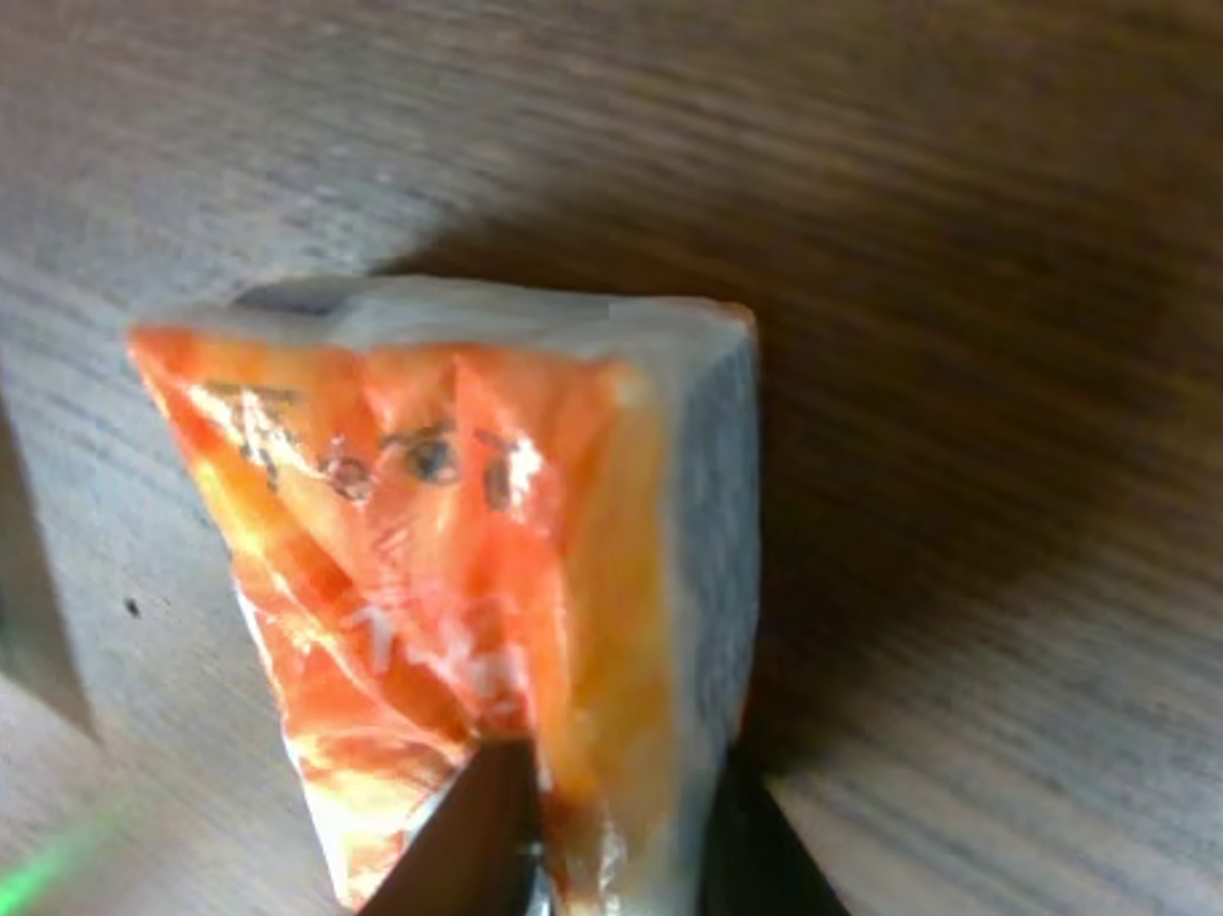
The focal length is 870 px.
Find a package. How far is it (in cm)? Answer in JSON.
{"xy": [468, 444], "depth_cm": 6.7}
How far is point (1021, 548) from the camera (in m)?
0.071
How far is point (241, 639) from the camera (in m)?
0.137
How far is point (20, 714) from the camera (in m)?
0.197
